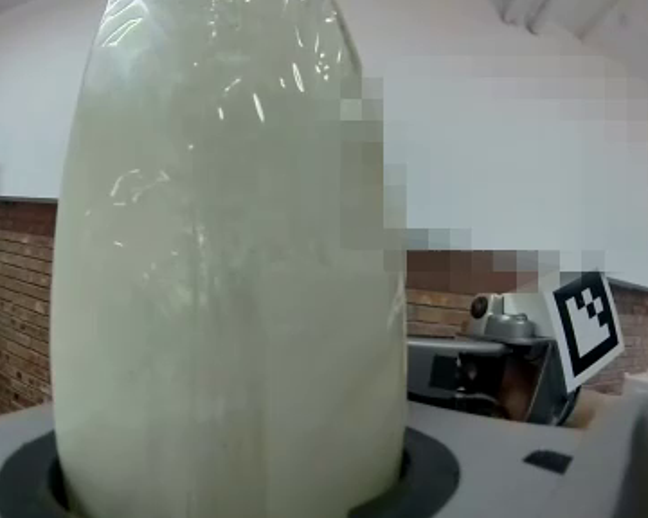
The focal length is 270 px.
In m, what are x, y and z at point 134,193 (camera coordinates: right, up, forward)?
(-0.044, 0.016, 0.053)

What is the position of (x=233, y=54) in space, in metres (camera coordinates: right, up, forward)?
(-0.022, 0.060, 0.065)

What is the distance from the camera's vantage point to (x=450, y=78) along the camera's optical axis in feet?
3.335

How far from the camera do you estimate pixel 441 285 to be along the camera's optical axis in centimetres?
102.4

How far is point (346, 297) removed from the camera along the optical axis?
2.71 inches

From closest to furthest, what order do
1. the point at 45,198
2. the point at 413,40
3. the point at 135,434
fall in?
1. the point at 135,434
2. the point at 45,198
3. the point at 413,40

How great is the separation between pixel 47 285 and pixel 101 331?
4.279 feet

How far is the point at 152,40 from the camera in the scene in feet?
0.189

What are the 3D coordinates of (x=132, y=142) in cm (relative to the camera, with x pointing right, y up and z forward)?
(-4.7, 3.1, 5.4)

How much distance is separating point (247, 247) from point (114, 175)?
3.9cm

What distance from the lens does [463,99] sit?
3.302ft

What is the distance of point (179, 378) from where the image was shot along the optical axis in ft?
0.171

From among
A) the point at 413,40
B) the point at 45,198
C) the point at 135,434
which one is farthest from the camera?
the point at 413,40

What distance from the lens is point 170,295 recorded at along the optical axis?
0.053 m

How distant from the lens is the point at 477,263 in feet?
3.473

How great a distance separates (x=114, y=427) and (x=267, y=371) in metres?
0.040

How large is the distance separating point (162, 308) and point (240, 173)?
0.037 m

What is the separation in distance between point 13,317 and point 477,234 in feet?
6.344

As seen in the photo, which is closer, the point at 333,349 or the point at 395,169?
the point at 333,349

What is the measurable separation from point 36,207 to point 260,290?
4.887ft

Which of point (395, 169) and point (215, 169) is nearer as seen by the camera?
point (215, 169)

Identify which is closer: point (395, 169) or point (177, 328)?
point (177, 328)

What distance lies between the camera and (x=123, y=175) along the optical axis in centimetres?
5.2
